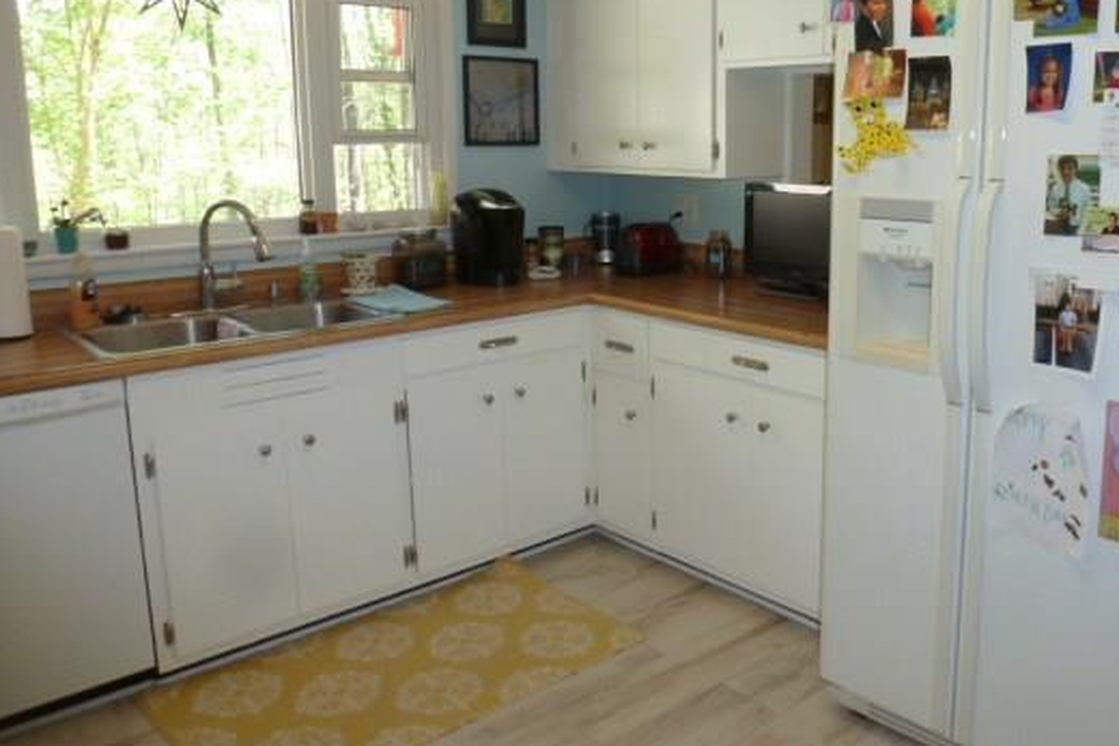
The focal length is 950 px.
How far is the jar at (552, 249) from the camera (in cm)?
364.4
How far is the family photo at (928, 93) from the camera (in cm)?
203.0
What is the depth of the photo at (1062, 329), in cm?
177.4
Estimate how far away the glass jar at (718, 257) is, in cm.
368.9
